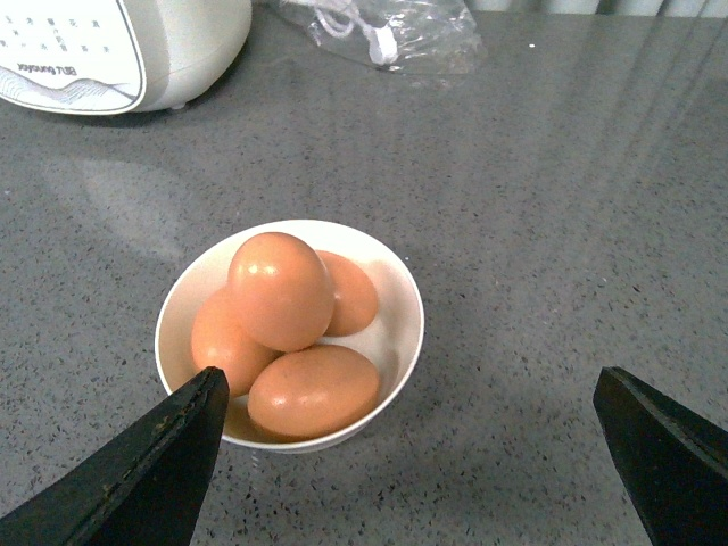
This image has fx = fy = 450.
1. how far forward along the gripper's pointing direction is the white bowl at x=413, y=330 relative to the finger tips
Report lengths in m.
0.087 m
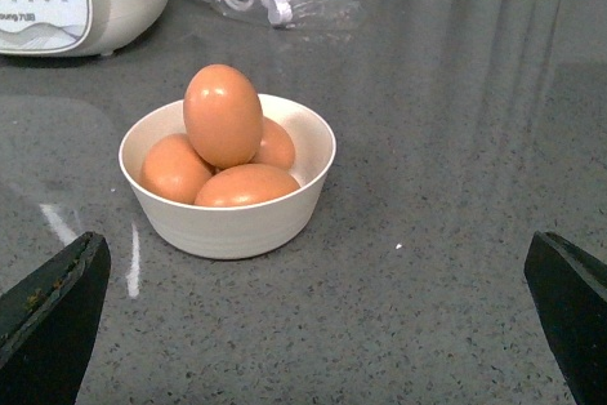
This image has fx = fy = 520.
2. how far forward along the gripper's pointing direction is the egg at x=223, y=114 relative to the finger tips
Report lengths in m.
0.156 m
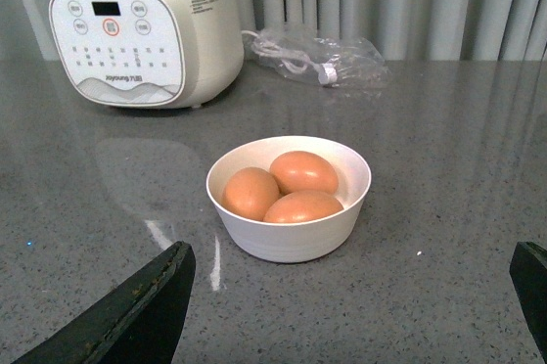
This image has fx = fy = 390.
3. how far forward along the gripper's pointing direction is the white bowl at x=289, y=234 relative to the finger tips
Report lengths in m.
0.111 m
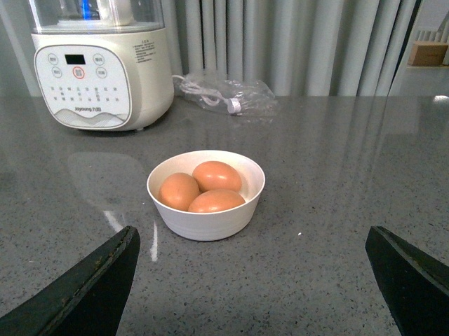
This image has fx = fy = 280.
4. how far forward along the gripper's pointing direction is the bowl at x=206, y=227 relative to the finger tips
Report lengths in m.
0.113 m
